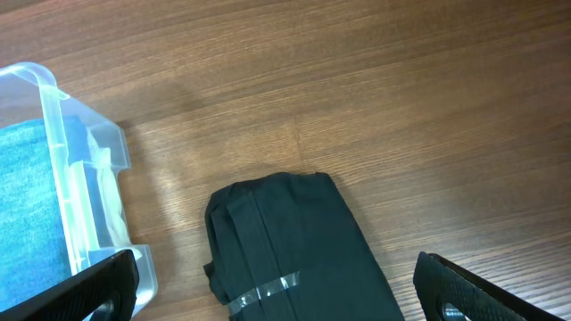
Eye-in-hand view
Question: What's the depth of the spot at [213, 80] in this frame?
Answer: 394 millimeters

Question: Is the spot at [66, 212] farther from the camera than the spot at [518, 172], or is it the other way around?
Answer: The spot at [518, 172]

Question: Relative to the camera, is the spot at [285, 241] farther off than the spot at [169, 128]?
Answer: No

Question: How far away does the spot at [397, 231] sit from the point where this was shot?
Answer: 350 millimeters

